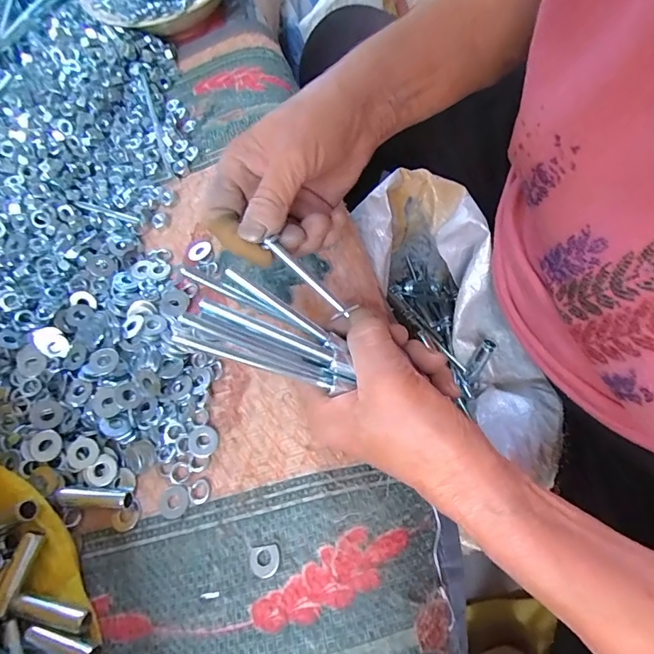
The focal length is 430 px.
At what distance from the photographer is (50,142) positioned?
375 mm

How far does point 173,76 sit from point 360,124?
27.5 centimetres

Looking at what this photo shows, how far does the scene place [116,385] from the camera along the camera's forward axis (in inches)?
11.29

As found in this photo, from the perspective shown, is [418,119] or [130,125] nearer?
[418,119]

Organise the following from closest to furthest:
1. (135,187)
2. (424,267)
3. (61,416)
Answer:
(61,416)
(135,187)
(424,267)

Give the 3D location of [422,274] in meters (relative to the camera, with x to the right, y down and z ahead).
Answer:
(0.121, -0.066, 0.550)

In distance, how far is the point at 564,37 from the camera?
226 millimetres

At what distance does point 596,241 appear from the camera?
0.235m

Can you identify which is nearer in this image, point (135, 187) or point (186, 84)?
point (135, 187)

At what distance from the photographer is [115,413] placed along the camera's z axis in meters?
0.279

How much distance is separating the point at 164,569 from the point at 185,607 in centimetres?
2.4

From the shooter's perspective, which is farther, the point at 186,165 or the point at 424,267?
the point at 424,267

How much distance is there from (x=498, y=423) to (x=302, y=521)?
0.621 feet

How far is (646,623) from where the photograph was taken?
6.96 inches

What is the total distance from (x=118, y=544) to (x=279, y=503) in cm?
10.0

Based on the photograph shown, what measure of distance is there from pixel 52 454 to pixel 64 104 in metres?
0.309

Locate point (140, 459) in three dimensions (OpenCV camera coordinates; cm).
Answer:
(-11.8, 8.4, 27.4)

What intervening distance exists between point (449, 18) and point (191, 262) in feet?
0.791

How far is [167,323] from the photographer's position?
307mm

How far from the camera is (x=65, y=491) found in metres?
0.262

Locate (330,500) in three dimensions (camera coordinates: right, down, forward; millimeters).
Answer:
(2, 98, 244)

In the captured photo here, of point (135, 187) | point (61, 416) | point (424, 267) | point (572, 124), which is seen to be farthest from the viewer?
point (424, 267)

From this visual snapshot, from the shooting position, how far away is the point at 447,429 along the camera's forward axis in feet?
0.675
